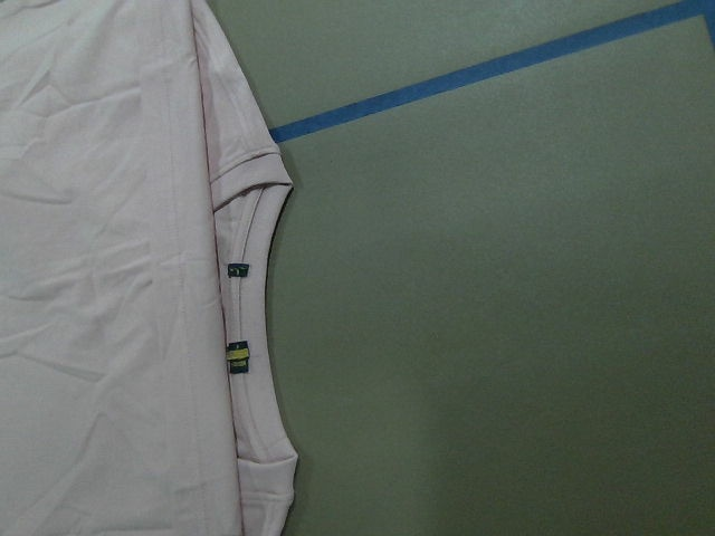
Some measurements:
So is pixel column 273, row 204 further from the camera than 0.2 m, would you say?
A. Yes B. No

A

How far is pixel column 87, row 248 from me, looking through this camera?
A. 0.334 m B. 0.595 m

A

Can you measure pixel column 87, row 248 to pixel column 371, row 98?
A. 0.604 m B. 0.205 m C. 0.421 m D. 0.294 m

B

Estimate the distance between the camera and pixel column 152, row 437.
A. 0.538 m B. 0.170 m C. 0.303 m D. 0.096 m

C

Out of pixel column 682, row 214 and pixel column 260, row 231, which one is the farther away?
A. pixel column 682, row 214 B. pixel column 260, row 231

B

Given 0.7 m, is pixel column 251, row 84 nearer the camera than that?
A. No B. Yes

B

what is distance of pixel column 371, row 98 to the camera
A. 0.300 m B. 0.199 m C. 0.132 m

A

